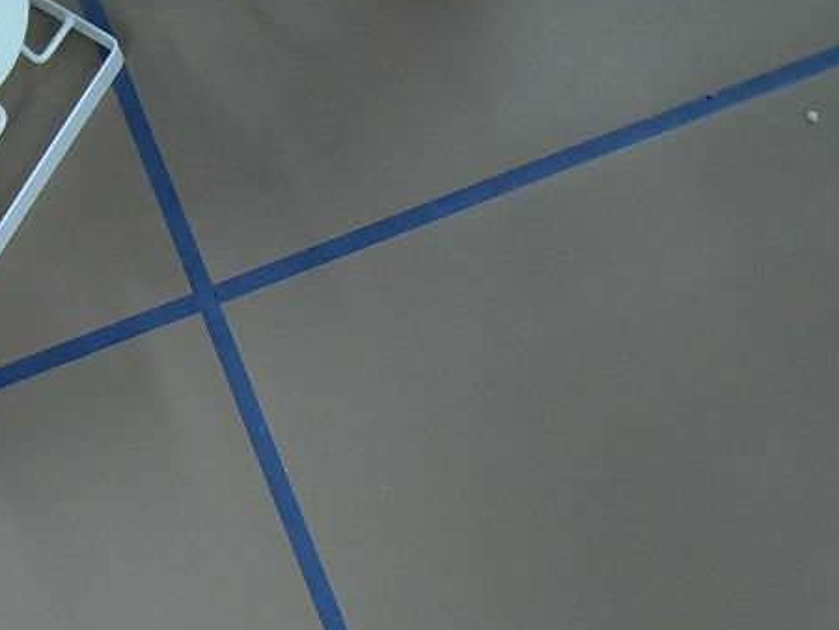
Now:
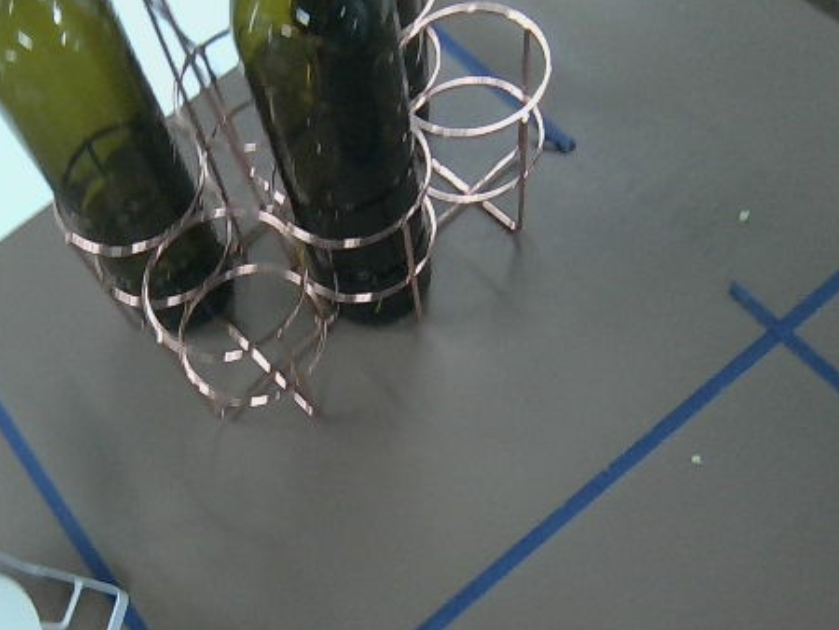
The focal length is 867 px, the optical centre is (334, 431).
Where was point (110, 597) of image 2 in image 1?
[103, 50]
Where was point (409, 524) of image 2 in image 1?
[472, 80]
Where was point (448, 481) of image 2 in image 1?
[532, 48]
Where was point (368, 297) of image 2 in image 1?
out of view
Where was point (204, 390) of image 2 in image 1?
out of view
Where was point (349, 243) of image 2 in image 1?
out of view
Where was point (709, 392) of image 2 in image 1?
out of view
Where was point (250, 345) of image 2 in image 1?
out of view
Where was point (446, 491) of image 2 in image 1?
[526, 58]
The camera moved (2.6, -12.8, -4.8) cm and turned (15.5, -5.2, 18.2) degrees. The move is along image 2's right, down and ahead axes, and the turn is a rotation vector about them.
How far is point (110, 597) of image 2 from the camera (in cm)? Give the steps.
In image 1: (103, 50)
Lens distortion: small
Corrected for the turn = (103, 50) rotated by (-15.5, 5.2, -18.2) degrees = (134, 377)
Shift in y = 377 - 597 = -220 px
Pixels from centre = 377 - 431 = -54 px
Depth = (focal length * move down - pixels from centre * move ahead) / shift = (867 * (-12.8) - (-54) * (-4.8)) / (-220) = (-11097.6 - 259.2) / (-220) = -11356.8 / (-220) = 51.6 cm
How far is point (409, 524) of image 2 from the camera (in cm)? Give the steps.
In image 1: (472, 80)
Lens distortion: small
Corrected for the turn = (472, 80) rotated by (-15.5, 5.2, -18.2) degrees = (465, 290)
Shift in y = 290 - 524 = -234 px
Pixels from centre = 290 - 431 = -141 px
Depth = (focal length * move down - pixels from centre * move ahead) / shift = (867 * (-12.8) - (-141) * (-4.8)) / (-234) = (-11097.6 - 676.8) / (-234) = -11774.4 / (-234) = 50.3 cm
